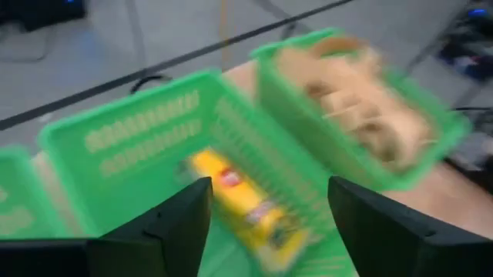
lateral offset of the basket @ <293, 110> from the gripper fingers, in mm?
25 mm to the right or so.
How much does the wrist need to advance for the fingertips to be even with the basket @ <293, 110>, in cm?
Approx. 9.4 cm.
